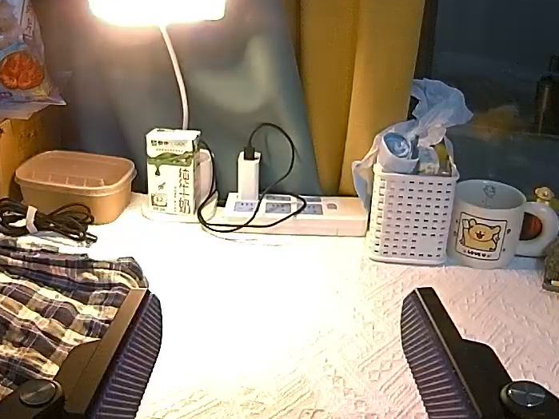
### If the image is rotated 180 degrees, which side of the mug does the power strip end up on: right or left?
right

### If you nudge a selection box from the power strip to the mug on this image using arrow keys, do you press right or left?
right

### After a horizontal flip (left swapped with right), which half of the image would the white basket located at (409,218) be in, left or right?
left

